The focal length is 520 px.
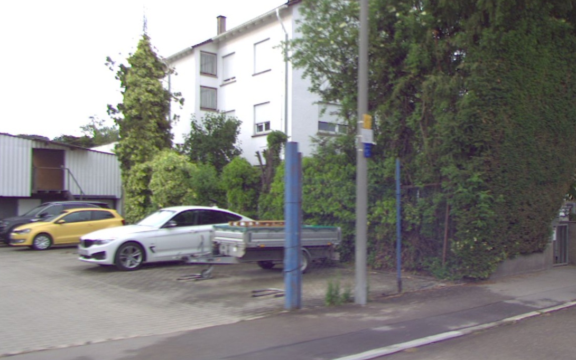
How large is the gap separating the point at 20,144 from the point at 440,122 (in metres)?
20.4

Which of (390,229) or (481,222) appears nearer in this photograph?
(481,222)

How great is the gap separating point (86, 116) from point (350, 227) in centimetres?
3760

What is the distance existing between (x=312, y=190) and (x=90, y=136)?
37.5 m

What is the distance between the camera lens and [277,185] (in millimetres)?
15649

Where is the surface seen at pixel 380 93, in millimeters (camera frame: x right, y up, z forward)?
(2113, 1900, 11888)

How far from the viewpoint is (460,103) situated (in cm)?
988

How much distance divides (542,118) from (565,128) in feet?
2.95

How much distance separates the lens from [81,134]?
4919 cm

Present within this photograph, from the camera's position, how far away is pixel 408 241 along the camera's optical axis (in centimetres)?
1177

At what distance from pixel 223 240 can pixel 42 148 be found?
1645 cm

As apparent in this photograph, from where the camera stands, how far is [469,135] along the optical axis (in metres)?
9.72

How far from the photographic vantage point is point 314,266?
1269cm

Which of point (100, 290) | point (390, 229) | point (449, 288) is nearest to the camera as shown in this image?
point (449, 288)

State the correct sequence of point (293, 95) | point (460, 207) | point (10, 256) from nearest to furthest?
point (460, 207)
point (10, 256)
point (293, 95)

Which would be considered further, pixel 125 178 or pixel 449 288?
pixel 125 178

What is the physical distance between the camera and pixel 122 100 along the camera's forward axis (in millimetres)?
23883

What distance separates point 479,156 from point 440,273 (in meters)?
2.40

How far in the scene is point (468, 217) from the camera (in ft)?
32.0

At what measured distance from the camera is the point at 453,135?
32.2ft

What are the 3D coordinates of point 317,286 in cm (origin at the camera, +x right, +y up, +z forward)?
(56, -188, 947)

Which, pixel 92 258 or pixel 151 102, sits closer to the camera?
pixel 92 258

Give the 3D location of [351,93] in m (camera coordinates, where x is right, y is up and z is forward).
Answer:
(1.52, 1.98, 12.46)
